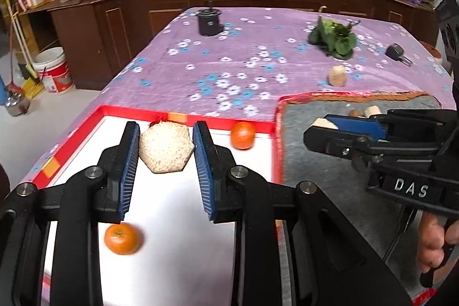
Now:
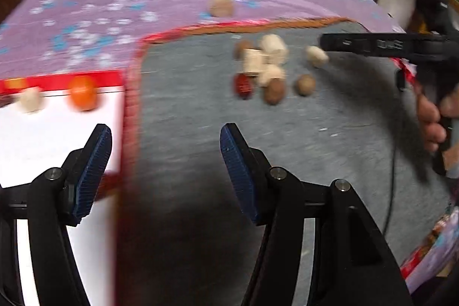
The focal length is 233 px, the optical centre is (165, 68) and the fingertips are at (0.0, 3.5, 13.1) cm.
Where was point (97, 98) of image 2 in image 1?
[252, 141]
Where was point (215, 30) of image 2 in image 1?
[334, 98]
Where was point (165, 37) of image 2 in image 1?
[298, 99]
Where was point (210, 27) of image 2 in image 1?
[330, 95]
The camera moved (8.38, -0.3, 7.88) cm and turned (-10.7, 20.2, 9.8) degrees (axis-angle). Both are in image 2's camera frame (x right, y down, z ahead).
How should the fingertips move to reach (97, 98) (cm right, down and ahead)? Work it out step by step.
Match in image 1: (252, 141)
Lens distortion: too large to triangulate
Depth by eye ~ 21.7 cm
Right of the camera ~ -6.6 cm
Down from the camera ~ 3.0 cm
Offset = (right, down, depth) - fingertips = (-6.6, 3.0, 21.7) - (0.0, 3.5, 13.1) = (-6.6, -0.5, 8.6) cm
Between the fingers? no
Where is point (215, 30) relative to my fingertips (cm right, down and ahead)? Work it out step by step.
Match in image 1: (334, 98)
Lens distortion: too large to triangulate
Depth by eye ~ 29.3 cm
Right of the camera ~ 6.5 cm
Down from the camera ~ -4.8 cm
Offset = (right, down, depth) - fingertips = (6.5, -4.8, 29.3) - (0.0, 3.5, 13.1) = (6.5, -8.3, 16.2) cm
Between the fingers? no
